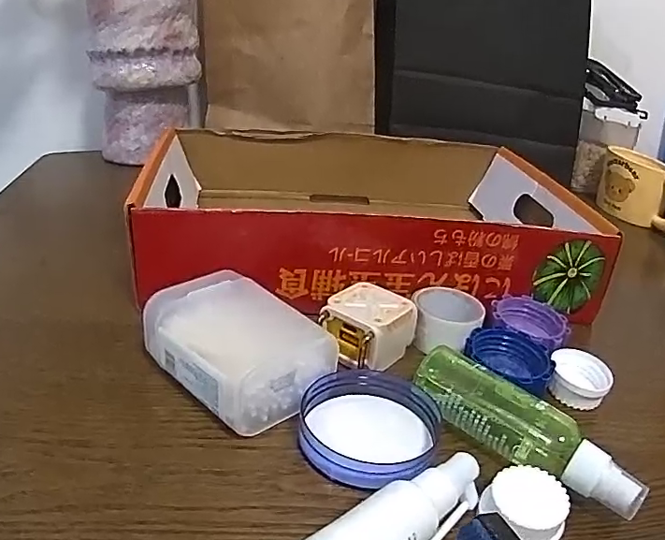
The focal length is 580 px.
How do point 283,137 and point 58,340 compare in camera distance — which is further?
point 283,137

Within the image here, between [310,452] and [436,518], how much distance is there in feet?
0.21

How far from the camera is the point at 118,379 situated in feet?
0.93

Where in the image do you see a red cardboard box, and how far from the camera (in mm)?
(364, 264), 346 mm

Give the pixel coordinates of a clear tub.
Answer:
(238, 353)

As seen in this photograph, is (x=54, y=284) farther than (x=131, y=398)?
Yes

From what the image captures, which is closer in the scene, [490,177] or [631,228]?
[490,177]

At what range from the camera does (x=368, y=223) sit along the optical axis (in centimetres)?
33.3

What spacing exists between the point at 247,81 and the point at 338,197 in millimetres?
210

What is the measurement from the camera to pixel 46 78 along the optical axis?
670 millimetres

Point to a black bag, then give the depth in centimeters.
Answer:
(485, 35), 62.0 centimeters

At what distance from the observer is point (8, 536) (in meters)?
0.18

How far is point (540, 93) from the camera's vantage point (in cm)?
65.2

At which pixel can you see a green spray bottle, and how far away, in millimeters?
[513, 414], 252 millimeters

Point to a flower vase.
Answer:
[144,63]

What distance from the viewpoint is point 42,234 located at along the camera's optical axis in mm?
446

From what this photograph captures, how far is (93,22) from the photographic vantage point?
1.838 ft

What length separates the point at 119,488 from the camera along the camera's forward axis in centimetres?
21.6

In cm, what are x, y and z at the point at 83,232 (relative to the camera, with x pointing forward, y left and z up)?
(45.3, 20.7, 3.5)

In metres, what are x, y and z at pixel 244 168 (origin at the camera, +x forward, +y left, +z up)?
(0.537, 0.081, 0.096)

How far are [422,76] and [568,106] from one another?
0.20 meters

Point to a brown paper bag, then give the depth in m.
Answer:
(289, 35), 0.640 m

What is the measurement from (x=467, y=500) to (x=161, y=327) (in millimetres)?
163
